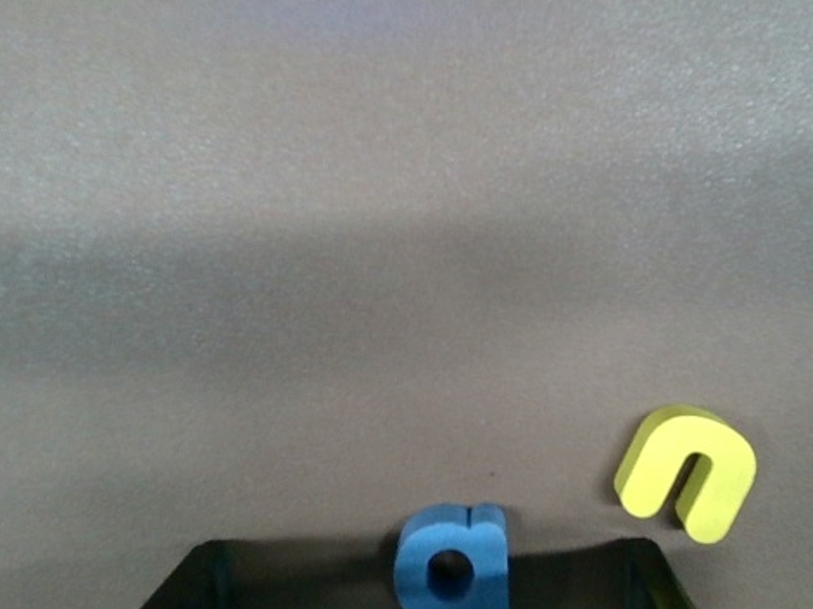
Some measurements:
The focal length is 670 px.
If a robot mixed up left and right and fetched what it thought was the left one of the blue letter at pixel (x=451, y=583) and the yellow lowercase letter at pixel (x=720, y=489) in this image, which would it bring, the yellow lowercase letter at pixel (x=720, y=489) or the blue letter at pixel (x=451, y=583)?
The yellow lowercase letter
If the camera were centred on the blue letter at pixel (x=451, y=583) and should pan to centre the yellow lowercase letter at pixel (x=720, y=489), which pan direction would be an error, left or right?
Left
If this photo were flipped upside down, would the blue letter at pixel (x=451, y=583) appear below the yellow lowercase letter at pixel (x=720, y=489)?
No
